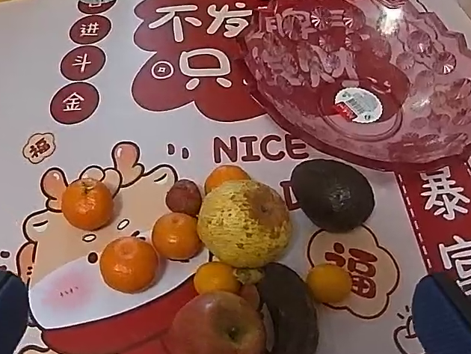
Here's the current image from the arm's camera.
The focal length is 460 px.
Q1. If the red apple and the dark avocado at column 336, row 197 were packed in a box in reverse order from how the photo shows them, which side would the dark avocado be on, left or right?
1: right
2: left
A1. 2

Q2. Which word wrongly describes where the red apple is relative to the dark avocado, right or left?
1: right
2: left
A2. 1

Q3. If the photo is trimmed a little at a time from the bottom, which of the dark avocado or the red apple gets cut off first?
1: the dark avocado
2: the red apple
A3. 2

